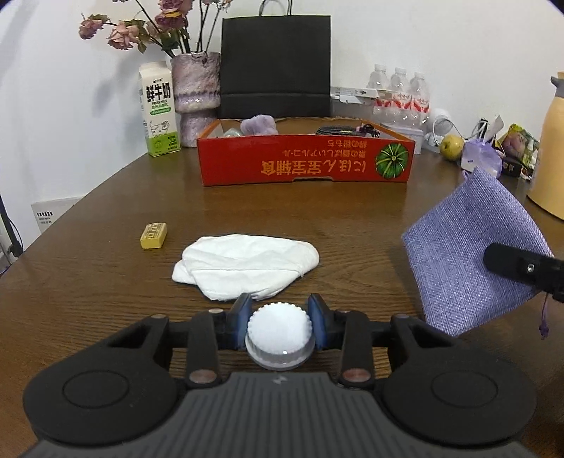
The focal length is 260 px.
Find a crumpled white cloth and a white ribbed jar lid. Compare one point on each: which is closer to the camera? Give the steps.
Crumpled white cloth: at (247, 266), depth ≈ 19.6 cm
White ribbed jar lid: at (279, 335), depth ≈ 11.8 cm
Comparison: 11.8 < 19.6
Answer: white ribbed jar lid
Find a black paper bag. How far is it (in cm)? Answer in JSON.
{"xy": [275, 60], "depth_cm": 50.0}
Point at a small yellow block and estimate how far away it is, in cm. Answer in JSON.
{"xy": [153, 235], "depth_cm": 23.5}
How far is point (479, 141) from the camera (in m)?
0.456
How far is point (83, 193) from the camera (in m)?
0.778
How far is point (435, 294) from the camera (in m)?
0.164
